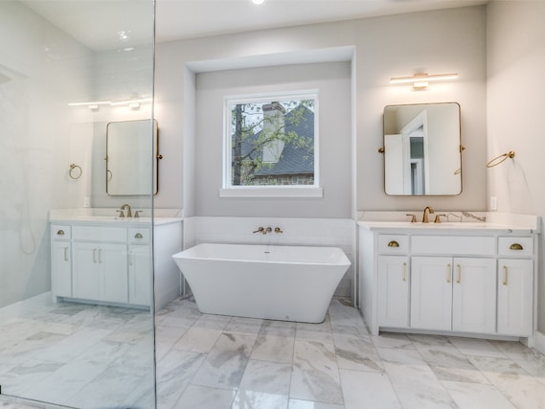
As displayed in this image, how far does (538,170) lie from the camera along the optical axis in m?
2.15

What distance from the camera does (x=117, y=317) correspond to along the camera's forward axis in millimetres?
1589

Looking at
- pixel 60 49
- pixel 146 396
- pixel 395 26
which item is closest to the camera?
pixel 146 396

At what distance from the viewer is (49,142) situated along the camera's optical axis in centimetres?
180

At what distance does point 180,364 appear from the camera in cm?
185

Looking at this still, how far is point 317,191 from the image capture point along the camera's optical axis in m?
3.22

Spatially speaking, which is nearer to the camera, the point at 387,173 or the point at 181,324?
the point at 181,324

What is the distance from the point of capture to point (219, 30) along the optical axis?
2.99 m

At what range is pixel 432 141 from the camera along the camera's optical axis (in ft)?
9.32

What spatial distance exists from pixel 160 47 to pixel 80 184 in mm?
2243

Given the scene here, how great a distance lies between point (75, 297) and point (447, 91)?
3.60 metres

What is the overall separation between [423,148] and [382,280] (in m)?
1.43

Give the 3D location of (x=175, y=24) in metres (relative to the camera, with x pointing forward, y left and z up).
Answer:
(2.87, 1.02, 1.89)

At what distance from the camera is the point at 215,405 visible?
4.90 feet

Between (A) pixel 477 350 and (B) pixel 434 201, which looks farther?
(B) pixel 434 201

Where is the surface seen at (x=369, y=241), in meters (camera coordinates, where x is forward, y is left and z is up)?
(2.47, -0.84, -0.33)

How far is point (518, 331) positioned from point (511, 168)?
1.29m

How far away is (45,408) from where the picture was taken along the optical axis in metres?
1.44

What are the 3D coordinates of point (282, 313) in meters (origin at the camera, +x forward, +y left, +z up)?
(2.53, -0.08, -0.99)

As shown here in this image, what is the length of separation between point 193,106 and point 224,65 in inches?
23.9

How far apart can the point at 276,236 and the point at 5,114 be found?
2.56m

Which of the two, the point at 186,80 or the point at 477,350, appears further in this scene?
the point at 186,80

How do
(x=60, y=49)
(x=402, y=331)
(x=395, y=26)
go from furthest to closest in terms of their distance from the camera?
(x=395, y=26)
(x=402, y=331)
(x=60, y=49)
